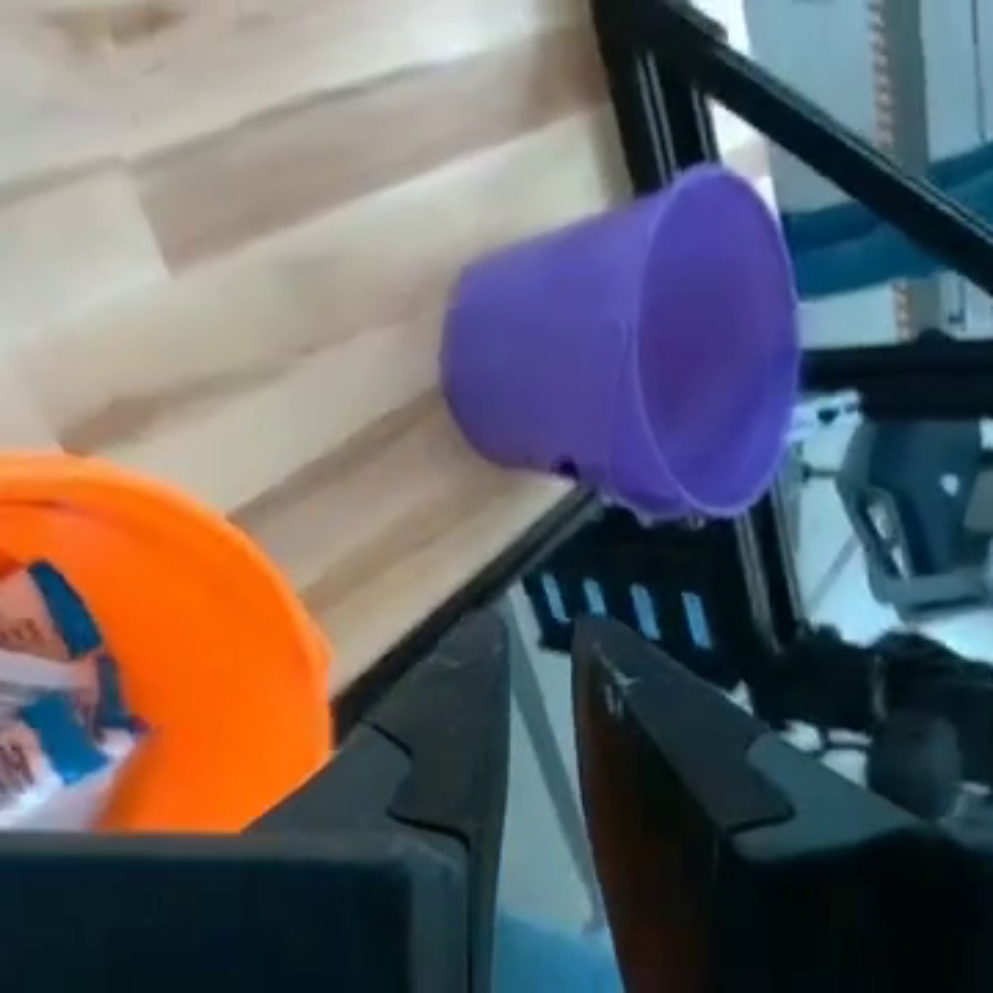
distance left right from fingers to the orange basket seen at (241,597)?
Approximately 6.8 cm left.
How far is the orange basket seen at (241,597) from where the picture was taken?
Roughly 22.8 cm from the viewpoint.
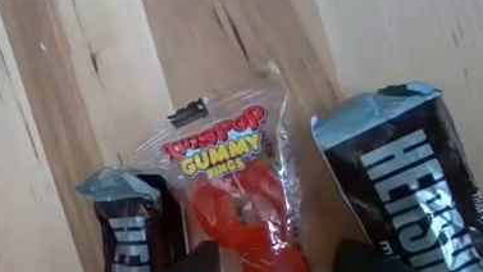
distance left right from fingers to the larger dark brown bar seen at (432,199)?
Approximately 2.6 cm right.
How far is the larger dark brown bar seen at (432,199) from where the picture was taken?
Roughly 8.2 cm from the viewpoint.
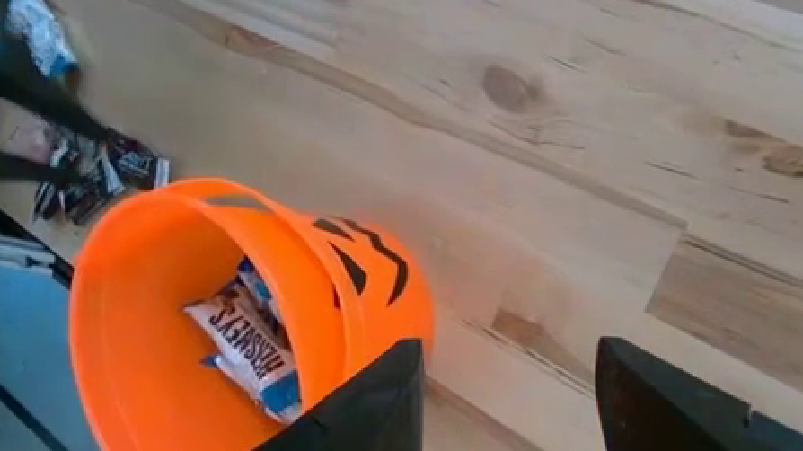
distance left right from fingers to the orange basket seen at (139,326)?
Approximately 17.2 cm left.
How far is the orange basket seen at (139,326) from where the picture was taken?
Roughly 28.7 cm from the viewpoint.
